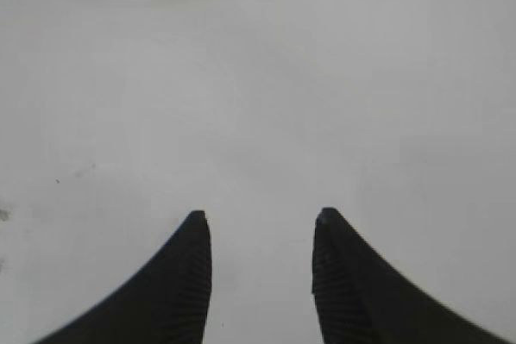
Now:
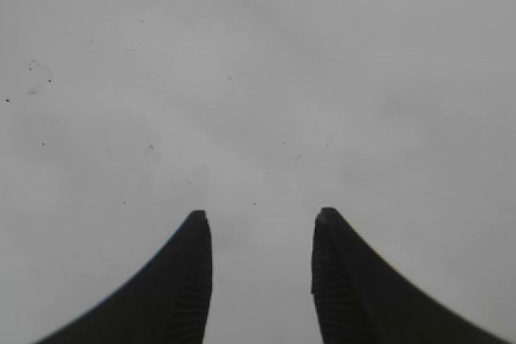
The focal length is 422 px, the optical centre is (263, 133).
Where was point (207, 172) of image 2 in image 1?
[227, 251]
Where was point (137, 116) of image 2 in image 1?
[170, 204]
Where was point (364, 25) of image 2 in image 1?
[355, 131]
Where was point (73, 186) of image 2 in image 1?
[113, 264]
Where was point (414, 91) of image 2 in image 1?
[399, 184]
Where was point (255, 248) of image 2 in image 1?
[267, 321]
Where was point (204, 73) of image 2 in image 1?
[227, 169]
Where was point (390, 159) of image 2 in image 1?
[382, 242]
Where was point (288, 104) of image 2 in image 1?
[295, 194]
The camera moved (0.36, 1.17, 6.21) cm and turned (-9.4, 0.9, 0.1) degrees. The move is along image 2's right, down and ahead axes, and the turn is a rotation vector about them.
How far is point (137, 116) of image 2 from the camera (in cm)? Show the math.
Match in image 1: (170, 204)
Lens distortion: small
Without the rotation = (170, 204) rotated by (9.4, -0.9, -0.1) degrees = (164, 134)
Shift in x = 164 − 137 = 27 px
Pixels from centre = 164 − 263 = -99 px
Depth = (focal length × move right − pixels from centre × move ahead) / shift = (422 × 0.36 − (-99) × 6.21) / 27 = (151.92 − (-614.79)) / 27 = 766.71 / 27 = 28.4 cm
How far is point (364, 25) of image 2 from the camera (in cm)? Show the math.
Match in image 1: (355, 131)
Lens distortion: small
Without the rotation = (355, 131) rotated by (9.4, -0.9, -0.1) degrees = (349, 61)
Shift in y = 61 − 25 = 36 px
Pixels from centre = 61 − 133 = -72 px
Depth = (focal length × move down − pixels from centre × move ahead) / shift = (422 × 1.17 − (-72) × 6.21) / 36 = (493.74 − (-447.12)) / 36 = 940.86 / 36 = 26.1 cm
